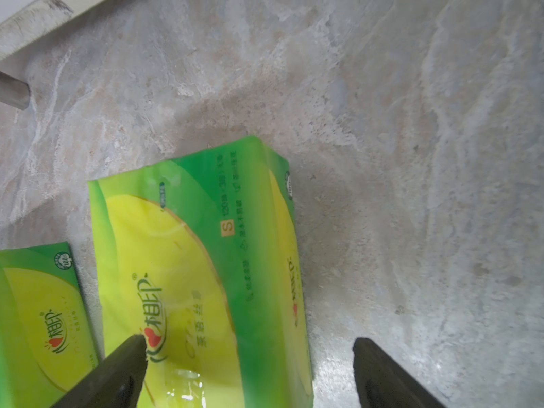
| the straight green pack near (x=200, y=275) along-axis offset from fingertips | 0.5 inches |
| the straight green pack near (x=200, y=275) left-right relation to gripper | left |
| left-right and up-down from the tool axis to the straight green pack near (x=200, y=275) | left 0.8 inches, then up 0.9 inches |
